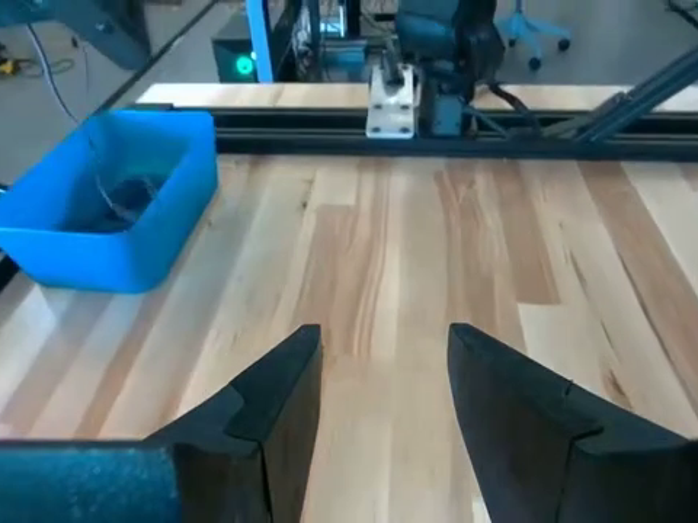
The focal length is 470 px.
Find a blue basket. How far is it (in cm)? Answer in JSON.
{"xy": [149, 147], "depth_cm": 47.9}
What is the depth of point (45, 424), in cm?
29.2
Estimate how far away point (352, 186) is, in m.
0.465
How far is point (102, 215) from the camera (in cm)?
44.3
